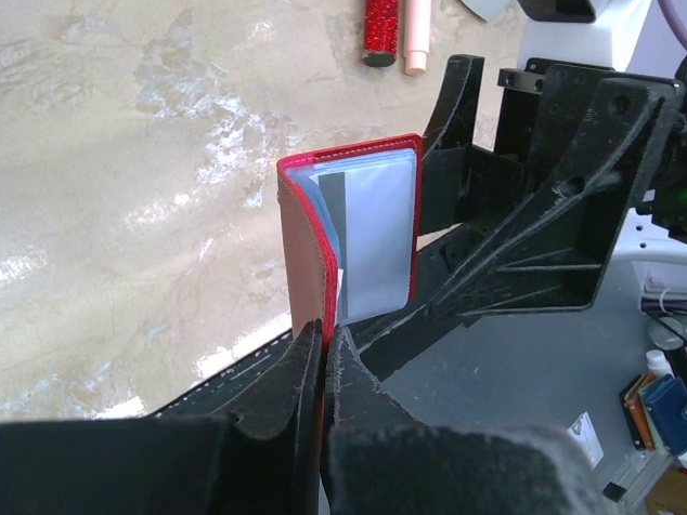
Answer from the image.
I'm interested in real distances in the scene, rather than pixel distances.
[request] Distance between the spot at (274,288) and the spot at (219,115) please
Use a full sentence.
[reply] The distance from the spot at (274,288) to the spot at (219,115) is 187 mm.
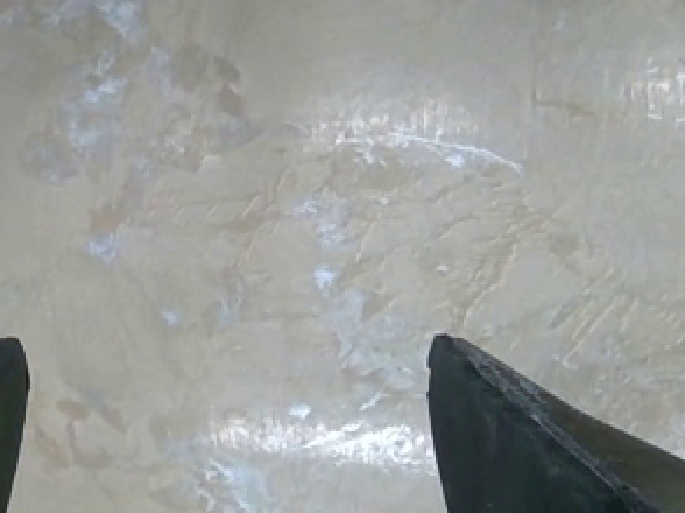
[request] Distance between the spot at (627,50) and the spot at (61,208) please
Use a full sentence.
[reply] The distance from the spot at (627,50) to the spot at (61,208) is 247 mm.
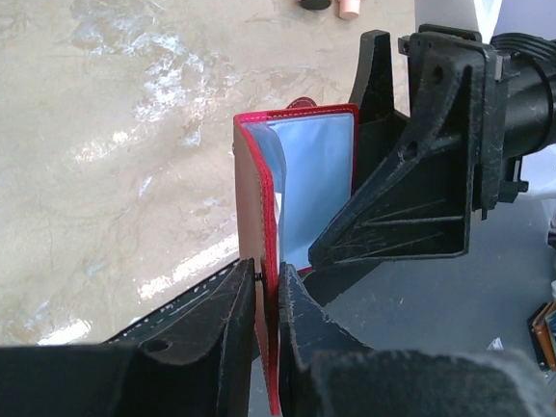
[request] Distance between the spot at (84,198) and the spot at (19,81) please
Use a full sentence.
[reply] The distance from the spot at (84,198) to the spot at (19,81) is 115 mm.
